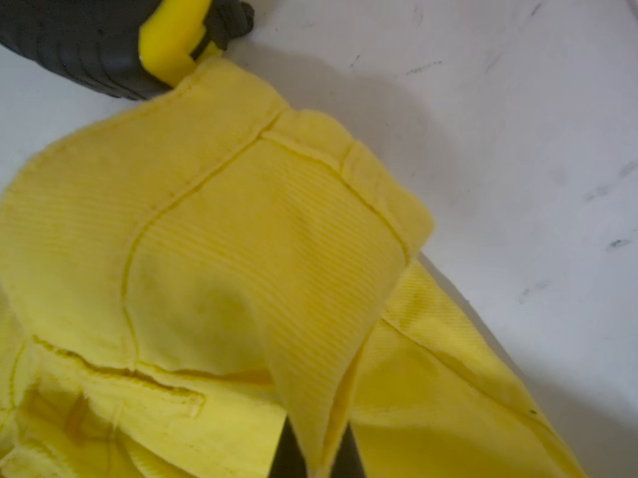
Query: I wonder if the tape measure @ column 85, row 33 is further away from the camera than the surface at column 526, row 46.
Result: No
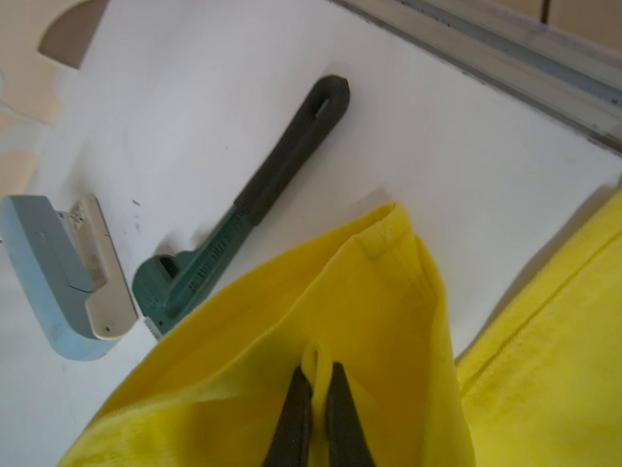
Query: I wonder if the surface at column 491, row 424 is further away from the camera than the surface at column 64, row 126.
Result: No
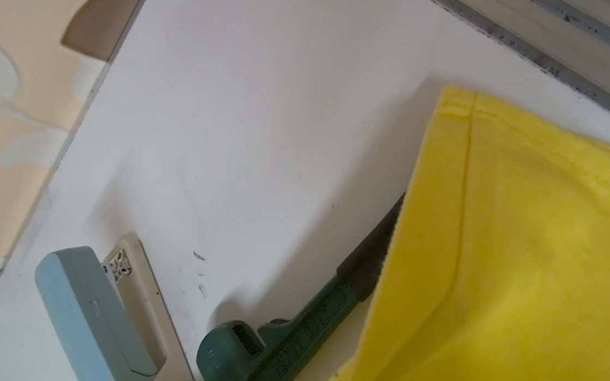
Query: I wonder if the surface at column 215, row 205 is further away from the camera than the dark green pipe wrench @ column 278, row 344.
Result: Yes
